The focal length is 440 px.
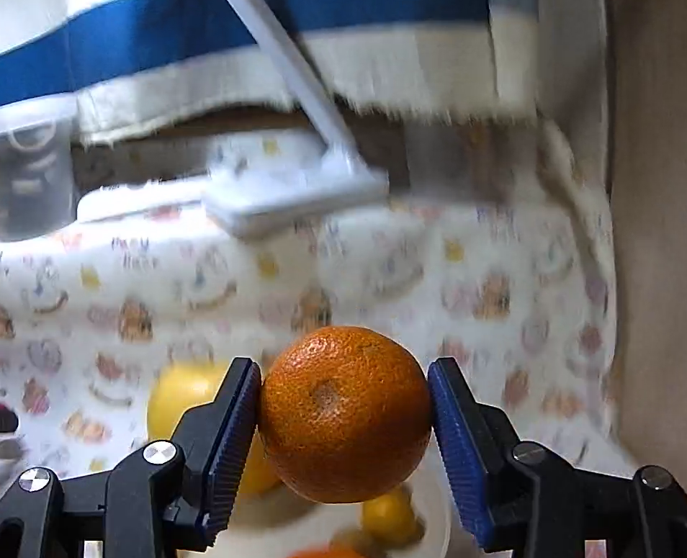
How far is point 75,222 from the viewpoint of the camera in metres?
0.316

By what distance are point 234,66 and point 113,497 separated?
14.36 inches

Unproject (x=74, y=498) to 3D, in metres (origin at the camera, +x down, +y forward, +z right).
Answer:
(0.044, 0.068, -0.053)

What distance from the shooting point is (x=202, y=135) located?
37.8cm

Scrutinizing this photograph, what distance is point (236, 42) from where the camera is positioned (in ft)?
1.105

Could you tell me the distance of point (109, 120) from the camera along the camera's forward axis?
0.956 ft

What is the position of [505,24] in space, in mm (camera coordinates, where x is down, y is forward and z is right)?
(-136, 198, 88)

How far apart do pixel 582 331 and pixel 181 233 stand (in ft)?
1.055

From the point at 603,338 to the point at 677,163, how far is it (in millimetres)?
145

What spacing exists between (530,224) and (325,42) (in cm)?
19.9

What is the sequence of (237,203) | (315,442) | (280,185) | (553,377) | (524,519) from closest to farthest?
(524,519)
(315,442)
(237,203)
(280,185)
(553,377)

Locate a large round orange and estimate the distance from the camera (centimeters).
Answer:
[345,423], 10.4 centimeters

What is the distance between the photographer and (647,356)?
267 millimetres

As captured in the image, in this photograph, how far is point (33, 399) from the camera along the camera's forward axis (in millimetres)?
303

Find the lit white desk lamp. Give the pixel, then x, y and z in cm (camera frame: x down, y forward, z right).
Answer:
(253, 15), at (-17.2, 24.9, -5.9)

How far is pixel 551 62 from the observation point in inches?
12.18

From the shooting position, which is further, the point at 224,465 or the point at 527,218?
the point at 527,218

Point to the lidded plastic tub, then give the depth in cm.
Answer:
[24, 171], 26.7 cm

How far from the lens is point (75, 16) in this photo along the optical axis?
0.836 feet

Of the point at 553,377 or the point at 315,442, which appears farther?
the point at 553,377
